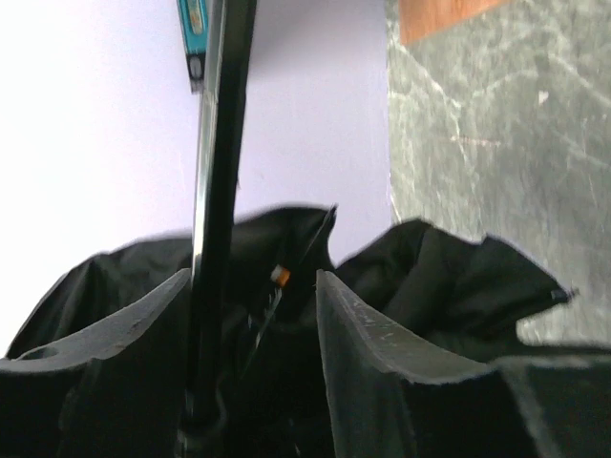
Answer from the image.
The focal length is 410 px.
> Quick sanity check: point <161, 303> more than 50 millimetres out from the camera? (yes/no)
yes
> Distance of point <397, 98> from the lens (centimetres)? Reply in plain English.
Point <397, 98> appears at a camera distance of 62 centimetres.
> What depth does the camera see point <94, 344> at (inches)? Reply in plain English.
The range from the camera to point <94, 344> is 3 inches.
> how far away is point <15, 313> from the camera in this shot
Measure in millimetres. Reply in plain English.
The range from the camera to point <15, 313> is 550 millimetres.
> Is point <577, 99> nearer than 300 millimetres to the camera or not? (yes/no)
no
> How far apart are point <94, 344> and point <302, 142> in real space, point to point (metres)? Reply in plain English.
Between point <94, 344> and point <302, 142>, the distance is 0.57 metres.
